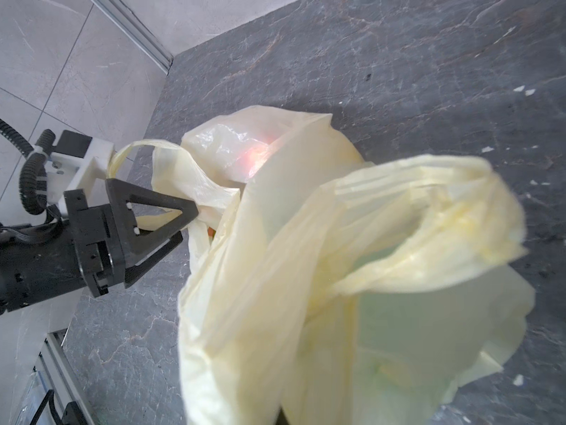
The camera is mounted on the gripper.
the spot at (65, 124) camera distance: 47 cm
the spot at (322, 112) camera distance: 31 cm
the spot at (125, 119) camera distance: 58 cm
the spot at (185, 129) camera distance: 46 cm
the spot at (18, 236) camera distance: 15 cm
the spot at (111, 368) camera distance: 35 cm
